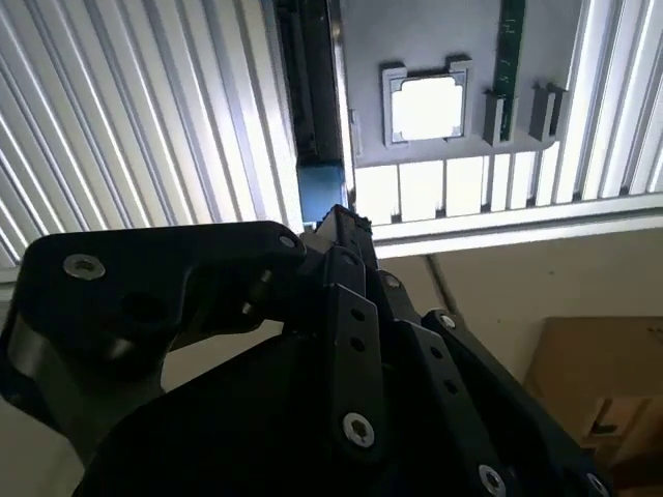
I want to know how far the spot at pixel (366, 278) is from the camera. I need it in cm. 12.9
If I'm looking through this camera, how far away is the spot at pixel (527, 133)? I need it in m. 0.309
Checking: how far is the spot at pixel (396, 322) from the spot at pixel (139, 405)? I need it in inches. 2.4
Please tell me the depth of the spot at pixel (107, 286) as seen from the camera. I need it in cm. 7.2
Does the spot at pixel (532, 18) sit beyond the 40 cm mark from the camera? no
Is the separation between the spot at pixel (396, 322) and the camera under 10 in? yes
